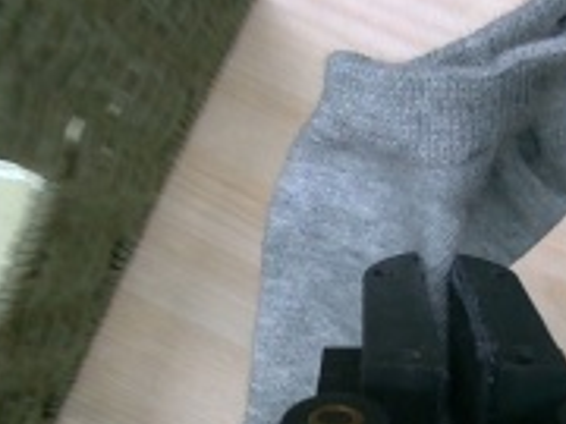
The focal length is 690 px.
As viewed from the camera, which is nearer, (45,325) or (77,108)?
(77,108)

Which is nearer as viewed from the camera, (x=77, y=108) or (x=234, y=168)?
(x=77, y=108)

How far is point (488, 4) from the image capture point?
231 mm

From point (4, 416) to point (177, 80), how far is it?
113 mm

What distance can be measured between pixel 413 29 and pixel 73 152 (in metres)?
0.120

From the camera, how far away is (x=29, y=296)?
0.627 feet

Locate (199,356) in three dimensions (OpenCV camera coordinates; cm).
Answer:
(-2.8, 5.1, 24.1)

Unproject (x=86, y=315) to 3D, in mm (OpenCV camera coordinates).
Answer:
(-64, 35, 233)

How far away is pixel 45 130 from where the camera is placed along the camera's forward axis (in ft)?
0.548

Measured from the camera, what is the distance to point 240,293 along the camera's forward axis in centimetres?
24.0

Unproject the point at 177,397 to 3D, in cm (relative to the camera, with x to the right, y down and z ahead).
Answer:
(-3.6, 6.5, 24.1)

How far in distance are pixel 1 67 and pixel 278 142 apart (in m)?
0.110

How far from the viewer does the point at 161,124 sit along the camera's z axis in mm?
223

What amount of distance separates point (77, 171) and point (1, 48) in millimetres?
49

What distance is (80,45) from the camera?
0.547 ft

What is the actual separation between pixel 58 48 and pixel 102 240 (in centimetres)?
7.4

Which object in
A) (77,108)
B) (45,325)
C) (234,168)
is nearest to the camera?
(77,108)

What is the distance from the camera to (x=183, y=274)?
24.4 centimetres

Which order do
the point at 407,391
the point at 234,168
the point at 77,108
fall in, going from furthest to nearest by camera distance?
1. the point at 234,168
2. the point at 77,108
3. the point at 407,391

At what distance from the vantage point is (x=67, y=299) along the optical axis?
0.703ft

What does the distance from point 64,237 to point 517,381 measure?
0.148 m

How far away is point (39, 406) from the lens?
0.755 feet

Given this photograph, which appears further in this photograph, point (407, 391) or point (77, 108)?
point (77, 108)
